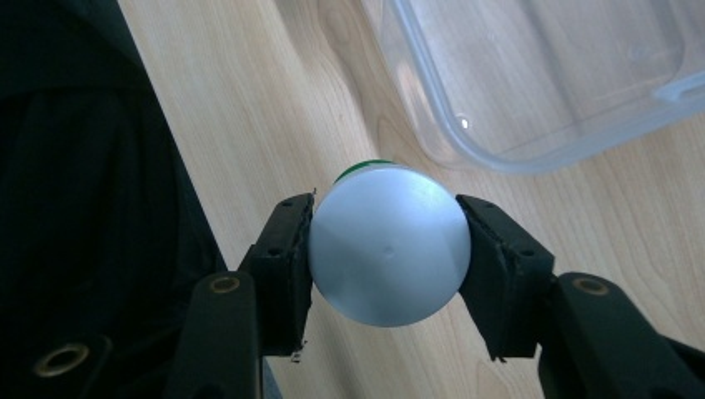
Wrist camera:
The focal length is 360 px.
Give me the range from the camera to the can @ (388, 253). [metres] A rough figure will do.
0.08

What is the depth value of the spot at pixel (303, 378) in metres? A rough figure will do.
0.24

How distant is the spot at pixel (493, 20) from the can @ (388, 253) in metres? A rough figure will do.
0.21

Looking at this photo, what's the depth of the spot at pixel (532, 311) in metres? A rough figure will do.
0.07

